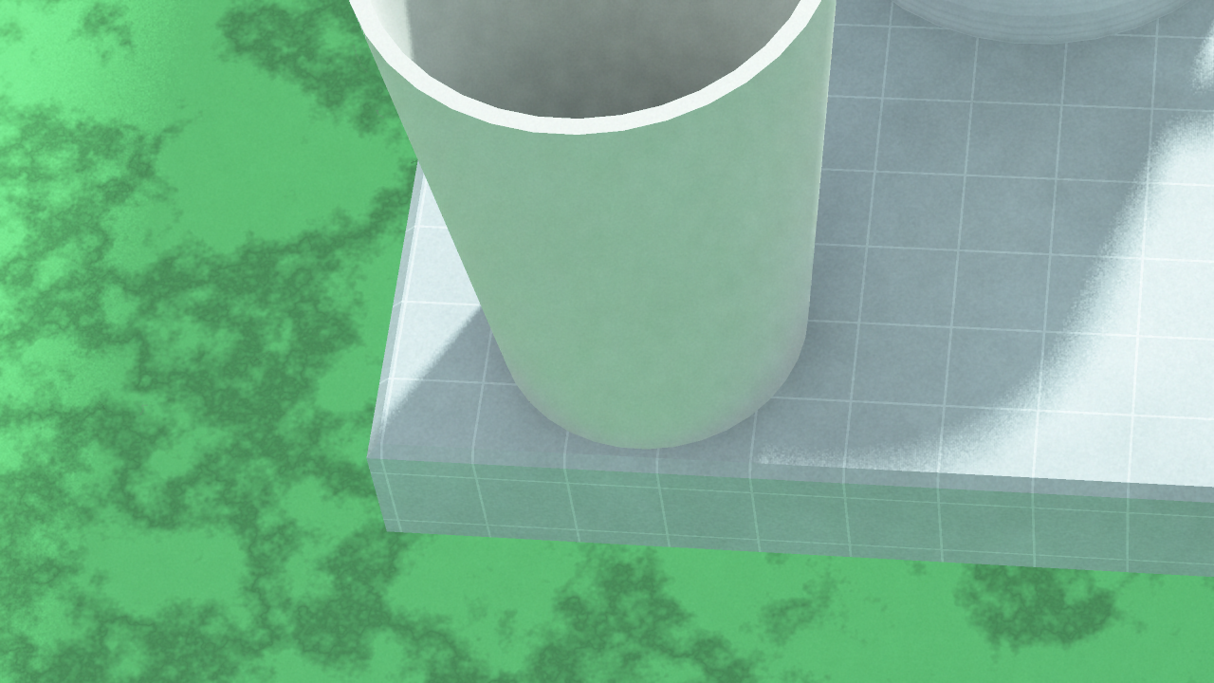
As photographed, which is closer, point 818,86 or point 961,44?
point 818,86

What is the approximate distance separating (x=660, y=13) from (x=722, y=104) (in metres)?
0.088

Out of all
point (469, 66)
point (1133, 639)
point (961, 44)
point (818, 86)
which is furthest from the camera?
point (1133, 639)

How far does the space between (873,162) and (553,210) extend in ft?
0.397

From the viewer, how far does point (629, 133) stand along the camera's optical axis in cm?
66.5

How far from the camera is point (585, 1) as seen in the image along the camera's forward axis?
75.1 centimetres

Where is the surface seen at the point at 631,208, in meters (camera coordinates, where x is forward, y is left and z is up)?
(0.686, -0.004, 0.021)

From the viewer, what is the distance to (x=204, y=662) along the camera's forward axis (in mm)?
1629

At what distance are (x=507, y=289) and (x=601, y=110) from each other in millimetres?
60

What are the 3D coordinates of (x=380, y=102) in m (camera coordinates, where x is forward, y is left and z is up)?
(1.763, 0.092, 0.097)

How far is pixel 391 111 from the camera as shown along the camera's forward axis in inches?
69.28

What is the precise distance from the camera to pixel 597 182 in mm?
678

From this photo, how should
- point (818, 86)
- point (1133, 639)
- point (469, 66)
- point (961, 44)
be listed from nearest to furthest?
point (818, 86) < point (469, 66) < point (961, 44) < point (1133, 639)

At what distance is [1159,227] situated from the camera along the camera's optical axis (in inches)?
30.72

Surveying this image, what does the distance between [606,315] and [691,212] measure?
34mm

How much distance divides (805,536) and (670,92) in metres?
0.083

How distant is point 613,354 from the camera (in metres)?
0.732

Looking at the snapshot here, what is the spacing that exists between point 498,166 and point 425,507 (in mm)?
120

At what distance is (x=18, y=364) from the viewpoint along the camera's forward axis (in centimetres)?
171.0

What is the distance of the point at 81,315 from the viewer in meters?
1.720

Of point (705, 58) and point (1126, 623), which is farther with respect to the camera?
point (1126, 623)

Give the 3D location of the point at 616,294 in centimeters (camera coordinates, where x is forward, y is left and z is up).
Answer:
(71.2, -0.1, 0.8)

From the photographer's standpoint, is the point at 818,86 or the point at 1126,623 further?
the point at 1126,623
